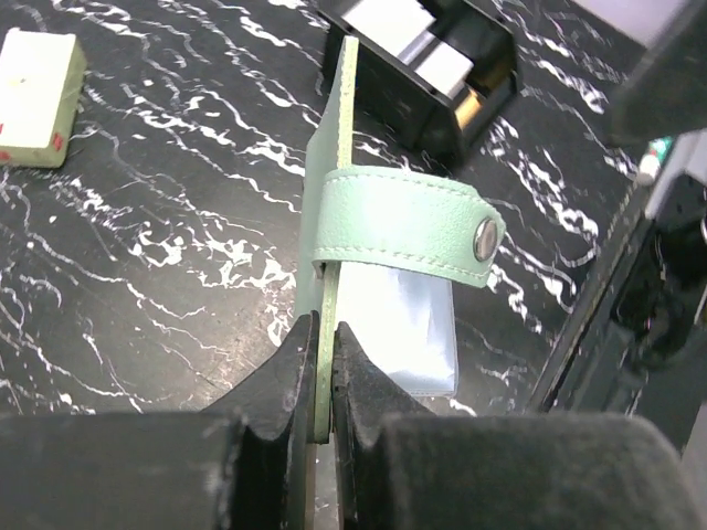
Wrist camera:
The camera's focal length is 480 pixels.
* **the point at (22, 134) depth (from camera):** 36 centimeters
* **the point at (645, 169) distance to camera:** 52 centimeters
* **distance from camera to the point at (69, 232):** 38 centimeters
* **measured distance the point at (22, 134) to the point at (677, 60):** 42 centimeters
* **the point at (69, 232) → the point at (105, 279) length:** 5 centimeters
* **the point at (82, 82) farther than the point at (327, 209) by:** 31 centimeters
